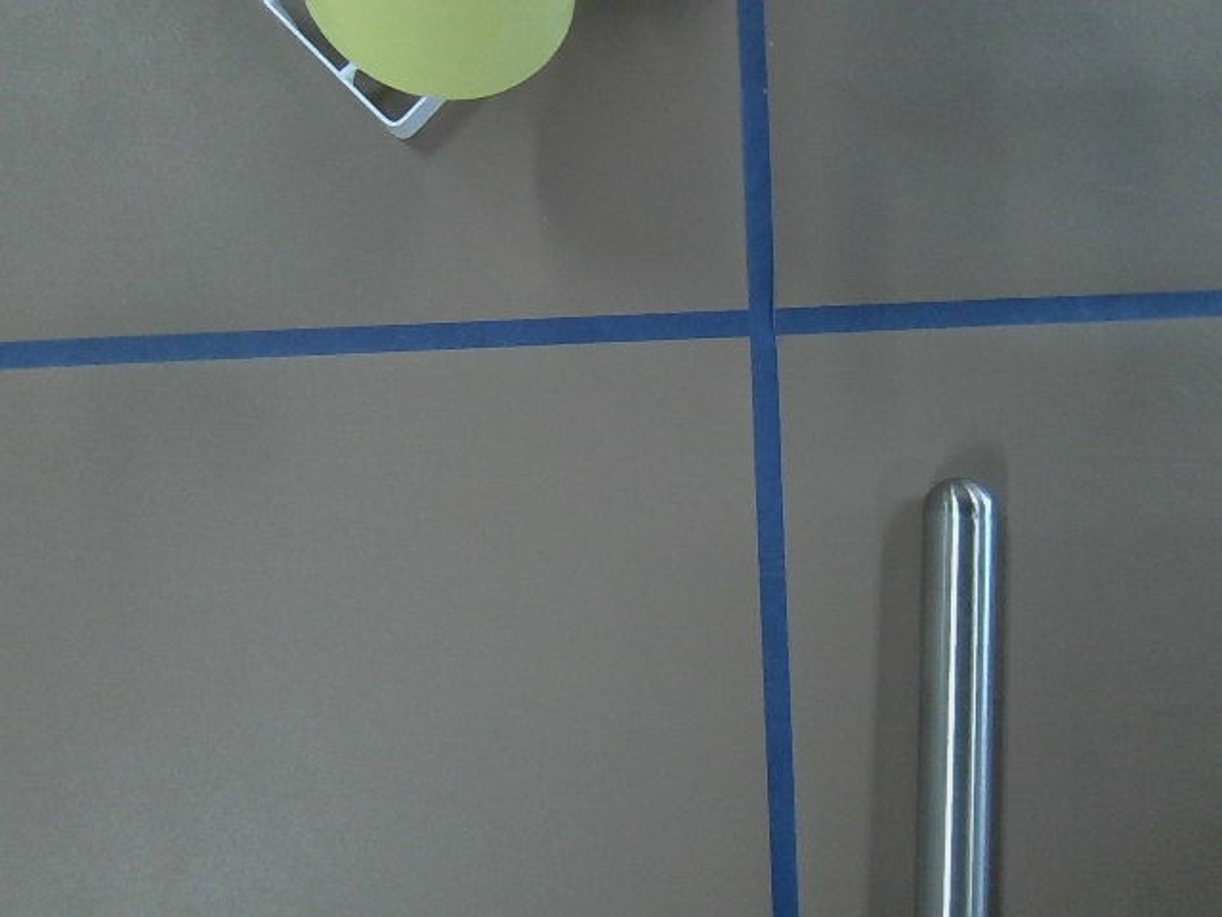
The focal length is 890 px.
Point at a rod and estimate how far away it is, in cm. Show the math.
Location: (955, 707)
Endpoints: (923, 697), (1002, 699)
Size in pixels = sqrt((1002 - 923)**2 + (699 - 697)**2) = 79 px
True size ~ 3.0 cm
Distance = focal length * true size / size in pixels = 890 * 3.0 / 79 = 33.8 cm
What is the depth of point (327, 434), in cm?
32.7
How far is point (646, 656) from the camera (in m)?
0.330
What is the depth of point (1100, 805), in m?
0.333
